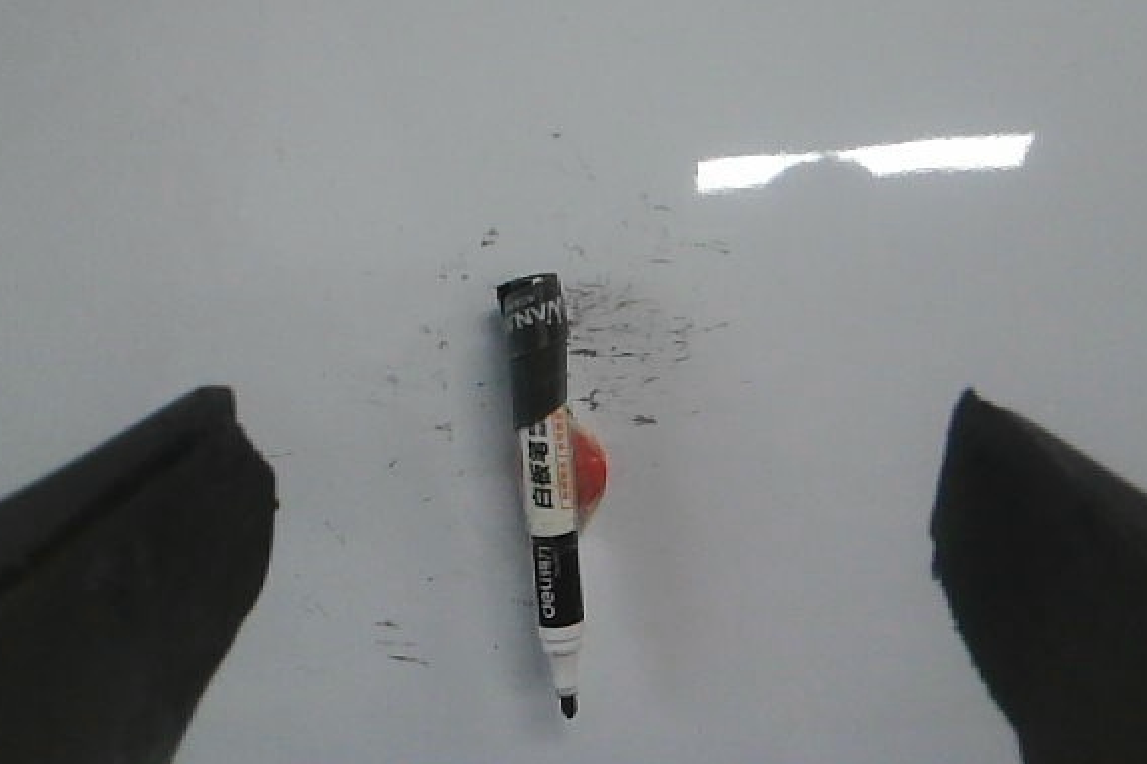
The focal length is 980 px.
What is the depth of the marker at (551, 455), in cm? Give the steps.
Actual size ≈ 12.5 cm
Edge pixels: (529, 277), (577, 665)
Apparent size = sqrt((577 - 529)^2 + (665 - 277)^2) = 391 px
Depth = focal length * actual size / apparent size = 980 * 12.5 / 391 = 31.3 cm
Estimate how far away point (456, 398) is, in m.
0.340
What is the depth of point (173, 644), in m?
0.083
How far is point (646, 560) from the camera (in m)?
0.345
